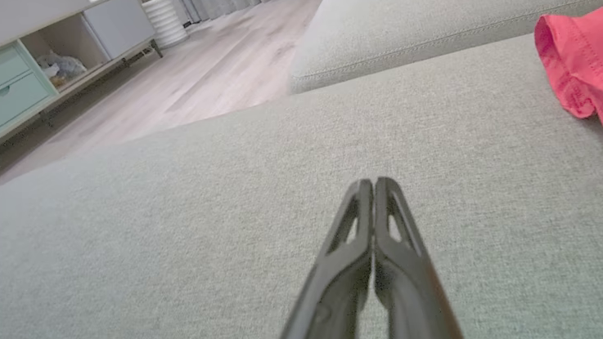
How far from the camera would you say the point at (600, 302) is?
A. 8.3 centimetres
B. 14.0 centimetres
B. 14.0 centimetres
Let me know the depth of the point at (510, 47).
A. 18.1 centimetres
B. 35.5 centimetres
B. 35.5 centimetres
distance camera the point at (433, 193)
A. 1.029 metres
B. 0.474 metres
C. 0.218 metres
C. 0.218 metres
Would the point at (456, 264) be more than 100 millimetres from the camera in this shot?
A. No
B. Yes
B. Yes
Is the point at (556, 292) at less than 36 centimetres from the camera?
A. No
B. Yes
B. Yes
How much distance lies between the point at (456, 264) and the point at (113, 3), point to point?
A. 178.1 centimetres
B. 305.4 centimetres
B. 305.4 centimetres
